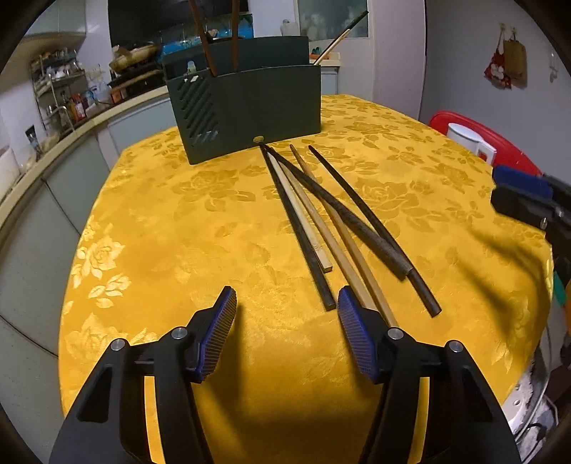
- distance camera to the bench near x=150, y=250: 6.7 inches
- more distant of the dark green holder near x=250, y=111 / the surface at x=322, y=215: The dark green holder near x=250, y=111
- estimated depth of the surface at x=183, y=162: 11.3 inches
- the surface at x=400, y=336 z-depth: 2.8 inches
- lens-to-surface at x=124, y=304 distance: 5.2 inches
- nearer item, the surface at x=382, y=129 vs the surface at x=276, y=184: The surface at x=276, y=184
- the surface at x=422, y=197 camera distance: 7.7 inches
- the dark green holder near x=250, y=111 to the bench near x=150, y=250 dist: 8.2 inches
